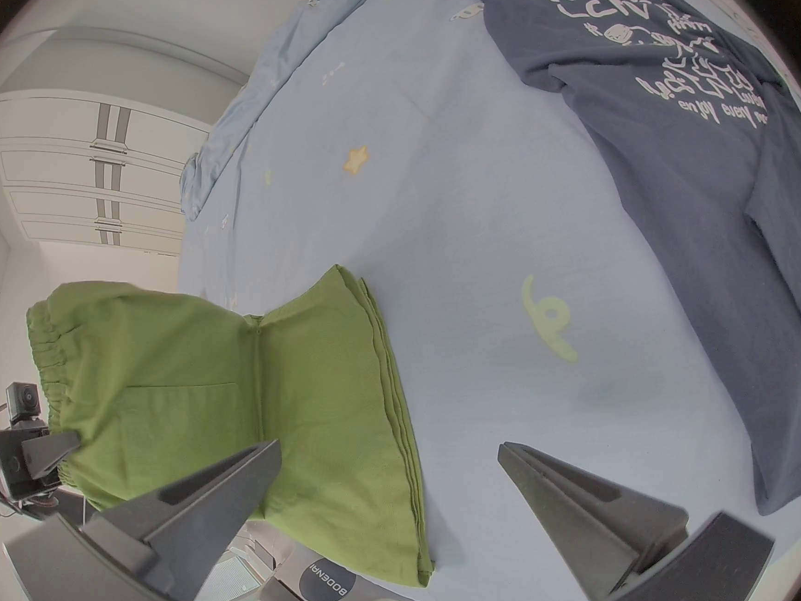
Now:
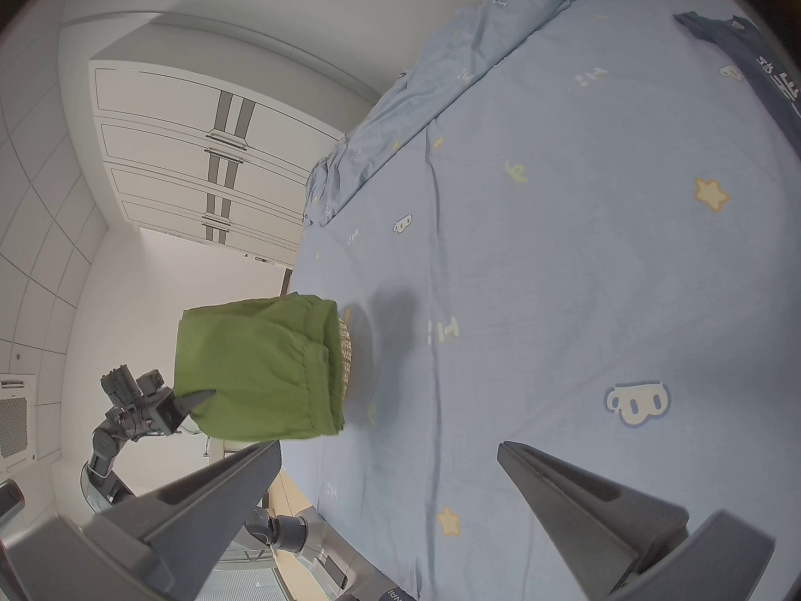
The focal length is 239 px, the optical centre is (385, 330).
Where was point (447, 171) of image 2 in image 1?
[246, 175]
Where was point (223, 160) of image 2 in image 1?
[107, 165]
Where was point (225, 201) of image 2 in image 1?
[114, 203]
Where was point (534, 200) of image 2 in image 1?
[269, 198]
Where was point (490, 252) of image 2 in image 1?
[248, 242]
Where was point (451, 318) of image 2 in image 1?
[234, 293]
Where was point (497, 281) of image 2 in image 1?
[249, 262]
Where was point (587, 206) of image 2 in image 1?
[287, 198]
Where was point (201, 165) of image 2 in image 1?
[88, 173]
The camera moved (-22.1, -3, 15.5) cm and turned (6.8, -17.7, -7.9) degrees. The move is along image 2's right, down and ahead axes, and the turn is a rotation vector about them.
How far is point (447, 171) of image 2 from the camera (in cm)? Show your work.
Same point in image 1: (246, 175)
Lens distortion: too large to triangulate
Estimated depth ≈ 36.7 cm
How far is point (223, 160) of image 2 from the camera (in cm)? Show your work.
Same point in image 1: (107, 165)
Lens distortion: too large to triangulate
Estimated depth ≈ 104.4 cm
